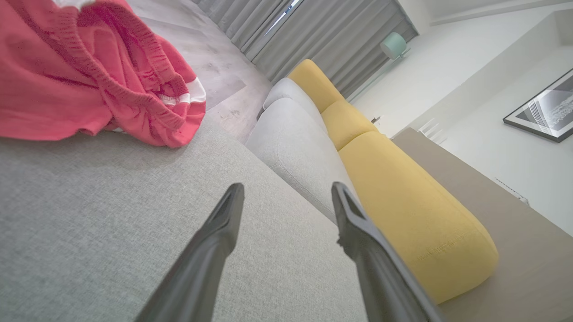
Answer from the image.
Q: Can you see whether the spot at (x=257, y=35) or the spot at (x=267, y=218) is farther from the camera?
A: the spot at (x=257, y=35)
Q: Can you see whether the spot at (x=316, y=57) or the spot at (x=423, y=272) is farther from the camera?
A: the spot at (x=316, y=57)
Q: Can you see whether the spot at (x=323, y=26) or the spot at (x=453, y=145) is farther from the camera?
A: the spot at (x=323, y=26)
Q: Is the spot at (x=53, y=61) out past 8 centimetres from the camera? Return a boolean.
A: true
Q: What's the length of the vector from the spot at (x=453, y=145) to the spot at (x=423, y=272) in cm? A rough figure will do. Spell it out.
A: one hundred forty-two centimetres
